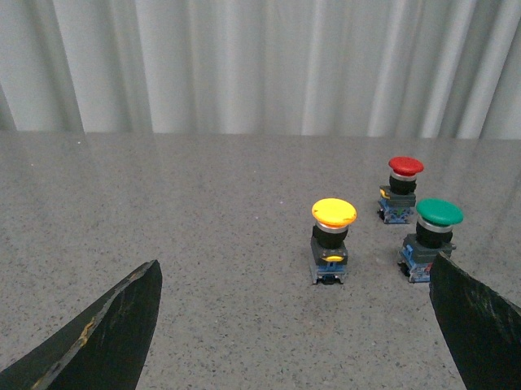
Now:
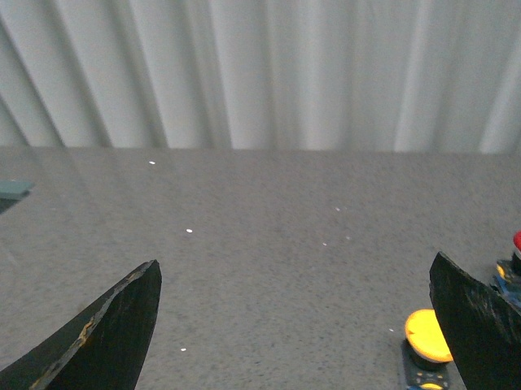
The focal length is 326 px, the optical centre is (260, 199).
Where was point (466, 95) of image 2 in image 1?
[355, 88]
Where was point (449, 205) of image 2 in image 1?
[346, 167]
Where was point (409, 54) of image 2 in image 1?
[309, 49]
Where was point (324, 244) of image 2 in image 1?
[243, 194]
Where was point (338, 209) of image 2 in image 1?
[255, 171]
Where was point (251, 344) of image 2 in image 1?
[178, 264]
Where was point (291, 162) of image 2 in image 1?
[210, 142]
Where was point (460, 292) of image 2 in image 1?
on the gripper
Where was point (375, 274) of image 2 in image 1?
[288, 210]
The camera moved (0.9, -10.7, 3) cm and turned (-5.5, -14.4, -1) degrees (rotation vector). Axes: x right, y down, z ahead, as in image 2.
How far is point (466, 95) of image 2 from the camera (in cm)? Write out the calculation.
In image 1: (355, 88)
Lens distortion: small
Corrected for the turn = (355, 88) rotated by (5.5, 14.4, 1) degrees = (462, 38)
Disparity in y = 38 - 95 = -57 px
Pixels from centre = 38 - 199 = -161 px
Depth = (focal length * move down - pixels from centre * move ahead) / disparity = (326 * (-10.7) - (-161) * 3) / (-57) = (-3488.2 - (-483)) / (-57) = -3005.2 / (-57) = 52.7 cm
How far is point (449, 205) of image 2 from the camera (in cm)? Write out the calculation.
In image 1: (346, 167)
Lens distortion: small
Corrected for the turn = (346, 167) rotated by (5.5, 14.4, 1) degrees = (445, 132)
Disparity in y = 132 - 205 = -73 px
Pixels from centre = 132 - 199 = -67 px
Depth = (focal length * move down - pixels from centre * move ahead) / disparity = (326 * (-10.7) - (-67) * 3) / (-73) = (-3488.2 - (-201)) / (-73) = -3287.2 / (-73) = 45.0 cm
